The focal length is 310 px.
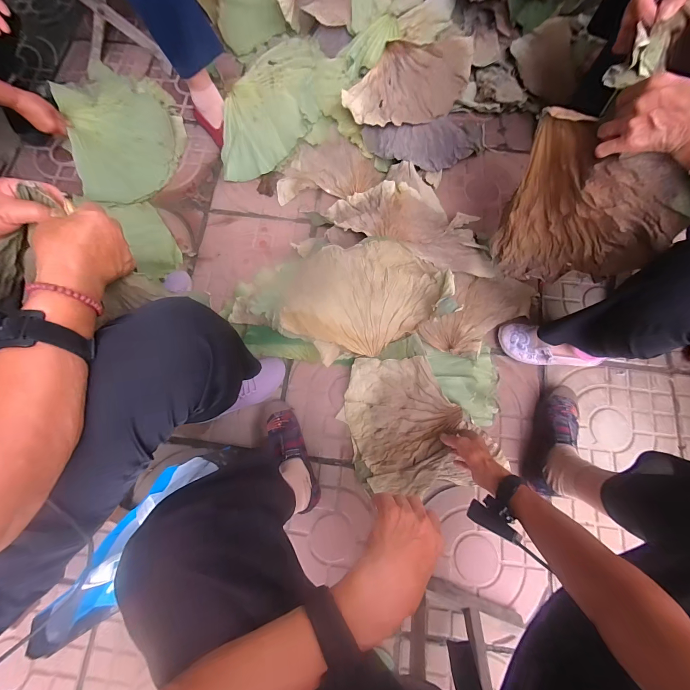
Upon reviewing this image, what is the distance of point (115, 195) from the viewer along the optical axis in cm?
83.3

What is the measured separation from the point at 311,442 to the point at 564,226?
25.78 inches

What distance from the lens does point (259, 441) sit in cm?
71.7

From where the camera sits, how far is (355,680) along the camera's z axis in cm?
32.4

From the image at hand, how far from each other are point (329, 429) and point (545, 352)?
0.527m

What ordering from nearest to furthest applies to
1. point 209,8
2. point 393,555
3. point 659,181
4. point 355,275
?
point 393,555
point 659,181
point 355,275
point 209,8

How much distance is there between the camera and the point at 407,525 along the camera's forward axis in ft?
1.051

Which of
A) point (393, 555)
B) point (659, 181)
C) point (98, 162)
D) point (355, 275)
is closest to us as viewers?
point (393, 555)

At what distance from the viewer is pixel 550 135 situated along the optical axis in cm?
49.5

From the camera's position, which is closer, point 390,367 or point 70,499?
point 70,499

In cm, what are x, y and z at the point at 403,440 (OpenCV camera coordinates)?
(13.1, 21.3, 69.2)

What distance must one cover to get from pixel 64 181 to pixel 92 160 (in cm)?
18.9

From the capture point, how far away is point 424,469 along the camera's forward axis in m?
0.668

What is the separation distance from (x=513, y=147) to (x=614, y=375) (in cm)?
66.6

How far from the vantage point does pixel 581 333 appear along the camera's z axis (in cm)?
55.8

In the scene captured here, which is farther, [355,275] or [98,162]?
[98,162]

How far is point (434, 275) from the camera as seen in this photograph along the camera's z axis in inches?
26.47

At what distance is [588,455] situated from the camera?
696 mm

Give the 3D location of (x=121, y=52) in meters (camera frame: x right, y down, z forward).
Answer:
(-0.714, -0.935, 0.986)

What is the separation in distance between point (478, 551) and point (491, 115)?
3.786ft

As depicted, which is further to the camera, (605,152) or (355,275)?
(355,275)

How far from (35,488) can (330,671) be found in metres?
0.338

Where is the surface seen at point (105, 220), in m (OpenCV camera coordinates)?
(-0.267, -0.139, 0.345)
